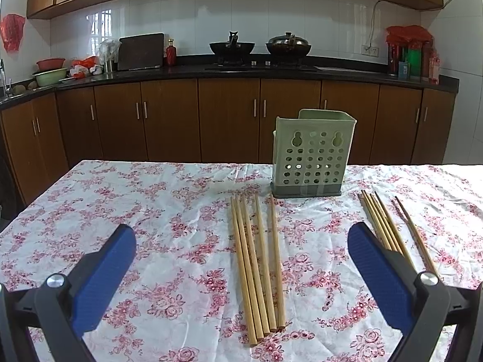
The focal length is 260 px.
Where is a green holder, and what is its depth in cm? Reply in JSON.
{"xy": [309, 154], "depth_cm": 40.5}
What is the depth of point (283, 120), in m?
0.377
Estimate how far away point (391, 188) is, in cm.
45.8
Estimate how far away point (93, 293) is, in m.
0.068
